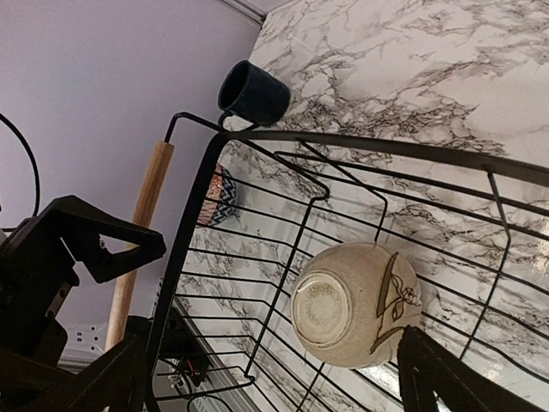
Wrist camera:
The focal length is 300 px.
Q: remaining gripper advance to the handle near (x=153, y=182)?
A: About 6.9 inches.
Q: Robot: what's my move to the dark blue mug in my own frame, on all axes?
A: Left 0.7 inches, then up 1.9 inches, then forward 15.2 inches.
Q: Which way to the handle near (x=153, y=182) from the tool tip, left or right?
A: Left.
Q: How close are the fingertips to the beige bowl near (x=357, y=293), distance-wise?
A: About 4.6 inches.
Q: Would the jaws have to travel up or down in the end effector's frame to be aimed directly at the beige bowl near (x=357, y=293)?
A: Down.
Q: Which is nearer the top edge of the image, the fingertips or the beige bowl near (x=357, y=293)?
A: The beige bowl near (x=357, y=293).
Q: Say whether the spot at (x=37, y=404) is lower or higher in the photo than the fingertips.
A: Lower.
